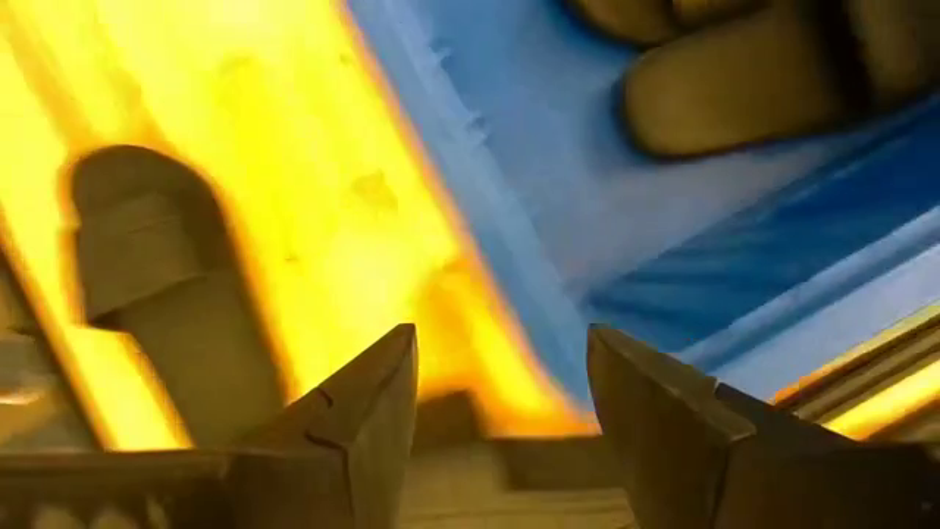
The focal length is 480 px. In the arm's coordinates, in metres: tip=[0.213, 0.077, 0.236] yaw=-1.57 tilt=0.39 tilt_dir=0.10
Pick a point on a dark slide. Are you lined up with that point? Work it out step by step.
Dark slide: pixel (165, 285)
Going straight down, the gripper lands at: (508, 323)
Offset right in the picture ≈ -0.206 m
Offset up in the picture ≈ 0.009 m
Picture right, in the arm's axes = (cos(yaw), sin(yaw)) = (cos(-1.57), sin(-1.57)) = (0.001, -1.000)
Picture up, in the arm's axes = (-sin(yaw), cos(yaw)) = (1.000, 0.001)
Move = offset right × picture right + offset up × picture up = -0.206 × (0.001, -1.000) + 0.009 × (1.000, 0.001) = (0.009, 0.206) m
New position = tip + move = (0.213, 0.077) + (0.009, 0.206) = (0.222, 0.283) m
Distance to move = √(0.009² + 0.206²) = 0.206 m
Lined up (within 0.02 m)? 0.206 ≥ 0.02, so no
